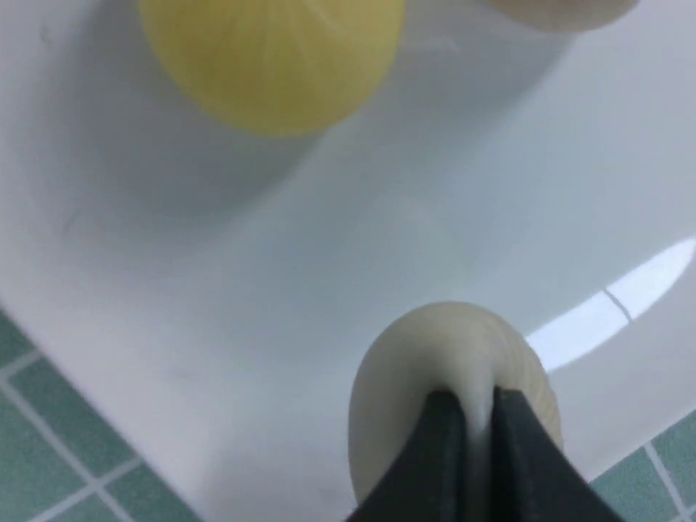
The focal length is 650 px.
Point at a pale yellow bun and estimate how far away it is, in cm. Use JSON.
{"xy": [267, 58], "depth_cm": 12.1}
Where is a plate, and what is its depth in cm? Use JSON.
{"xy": [629, 146], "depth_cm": 19.0}
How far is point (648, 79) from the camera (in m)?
0.19
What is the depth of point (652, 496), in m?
0.23
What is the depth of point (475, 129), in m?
0.18
